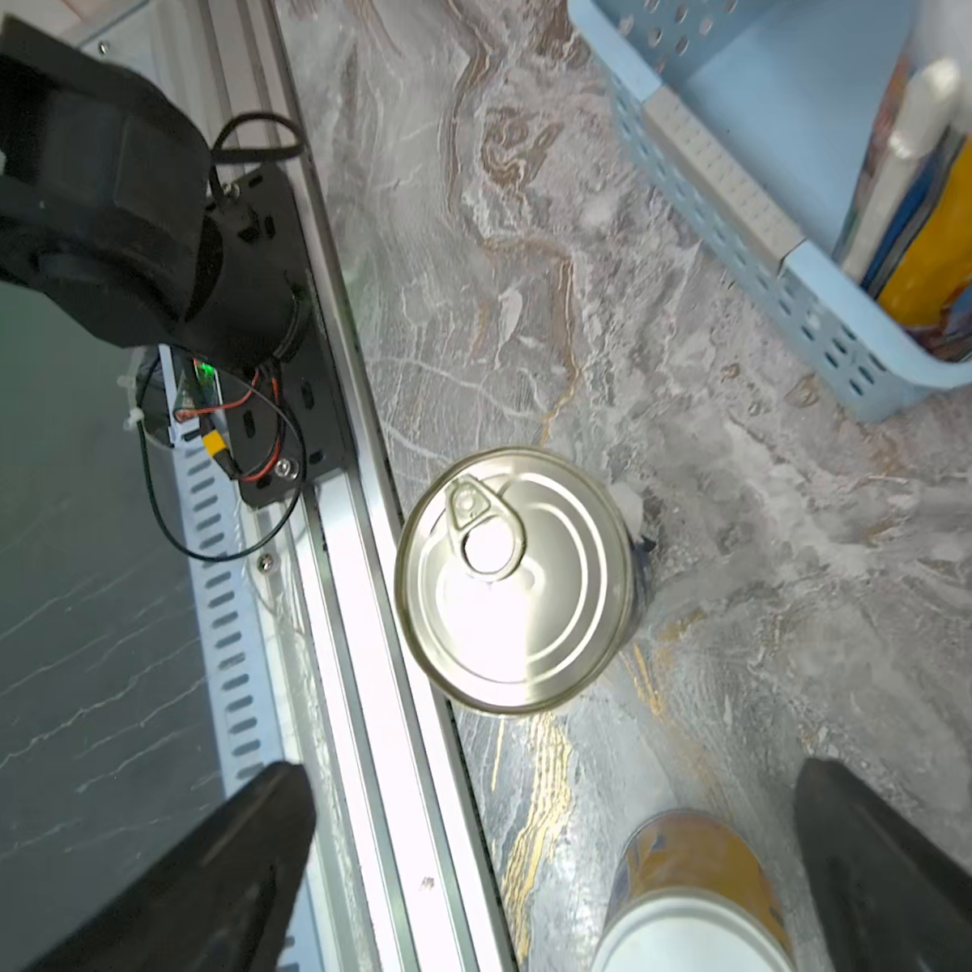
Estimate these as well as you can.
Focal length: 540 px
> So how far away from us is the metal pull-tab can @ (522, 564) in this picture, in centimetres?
16.1 centimetres
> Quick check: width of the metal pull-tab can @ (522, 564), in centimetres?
7.4 centimetres
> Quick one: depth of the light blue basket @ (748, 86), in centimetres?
28.5 centimetres
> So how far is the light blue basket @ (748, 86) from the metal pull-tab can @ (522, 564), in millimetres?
273 millimetres
